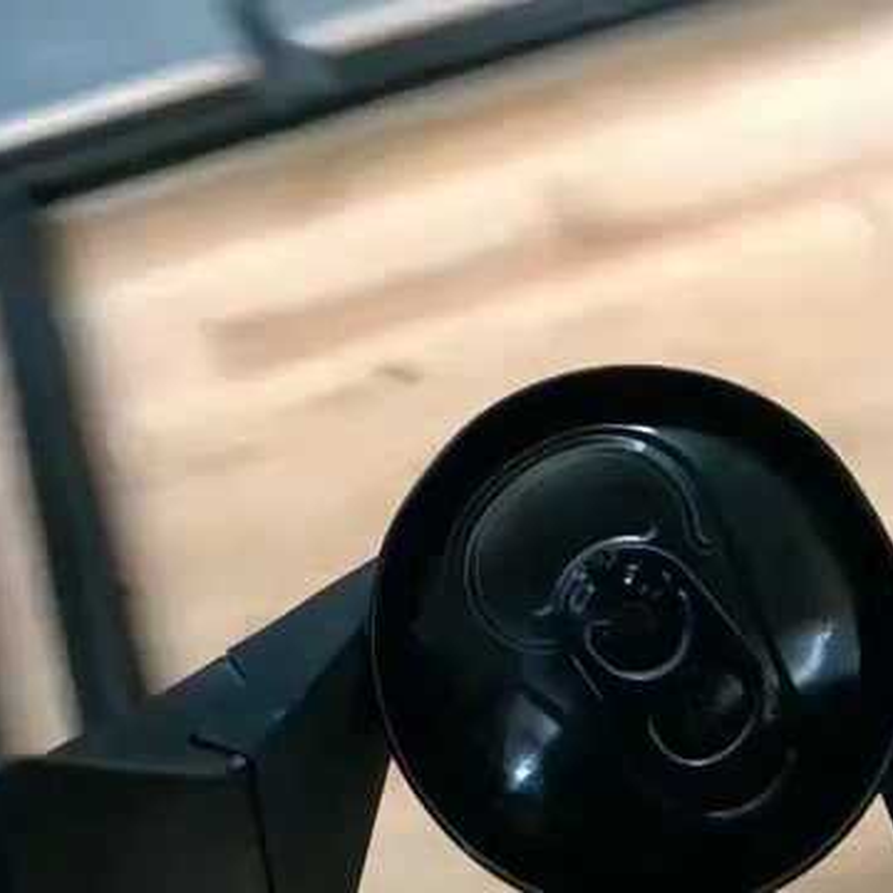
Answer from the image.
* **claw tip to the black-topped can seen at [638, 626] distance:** 0.026 meters.
